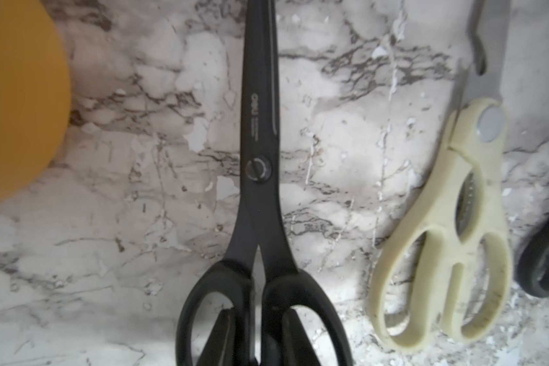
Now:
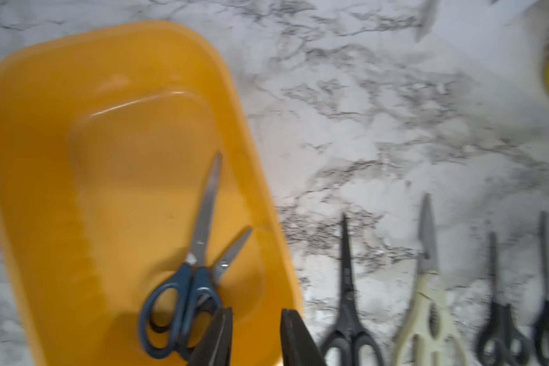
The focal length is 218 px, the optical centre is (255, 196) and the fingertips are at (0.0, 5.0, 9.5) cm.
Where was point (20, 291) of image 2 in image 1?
out of view
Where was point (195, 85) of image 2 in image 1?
out of view
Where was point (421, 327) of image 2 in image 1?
[443, 216]
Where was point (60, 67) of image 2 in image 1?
out of view
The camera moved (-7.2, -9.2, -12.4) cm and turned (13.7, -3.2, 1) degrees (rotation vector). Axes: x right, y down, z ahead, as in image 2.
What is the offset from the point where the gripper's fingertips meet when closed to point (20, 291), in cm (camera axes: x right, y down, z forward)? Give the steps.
Same point in image 1: out of view, so can't triangulate
Depth by eye ≈ 13.5 cm
Right of the camera ≈ -14.6 cm
Down from the camera ≈ 5.5 cm
From the fingertips = (right, down, depth) - fingertips = (-14.6, 5.5, 13.5) - (0.0, 5.0, 9.5) = (-14.6, 0.5, 4.0) cm
Between the fingers? no
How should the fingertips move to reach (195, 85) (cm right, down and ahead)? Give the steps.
Same point in image 1: out of view, so can't triangulate
Depth by eye ≈ 20.9 cm
Right of the camera ≈ -5.7 cm
Down from the camera ≈ -10.0 cm
From the fingertips = (right, down, depth) - fingertips = (-5.7, -10.0, 20.9) - (0.0, 5.0, 9.5) = (-5.7, -15.0, 11.4) cm
Between the fingers? no
